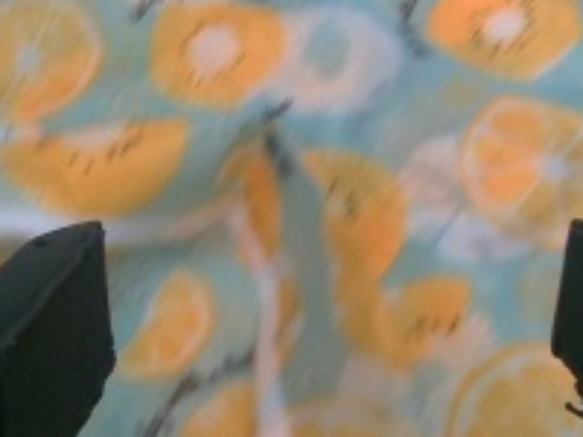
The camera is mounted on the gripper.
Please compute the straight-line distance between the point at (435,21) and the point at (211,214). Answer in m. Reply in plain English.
The Euclidean distance from the point at (435,21) to the point at (211,214) measures 0.100 m.
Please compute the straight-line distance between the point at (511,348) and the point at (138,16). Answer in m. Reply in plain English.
The Euclidean distance from the point at (511,348) to the point at (138,16) measures 0.163 m.
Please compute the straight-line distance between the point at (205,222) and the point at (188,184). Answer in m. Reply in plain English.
The Euclidean distance from the point at (205,222) to the point at (188,184) measures 0.014 m.
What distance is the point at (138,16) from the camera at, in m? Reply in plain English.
The point at (138,16) appears at a camera distance of 0.222 m.
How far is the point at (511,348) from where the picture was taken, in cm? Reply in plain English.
In camera coordinates, the point at (511,348) has a depth of 15.5 cm.
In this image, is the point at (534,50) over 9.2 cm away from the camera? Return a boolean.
True
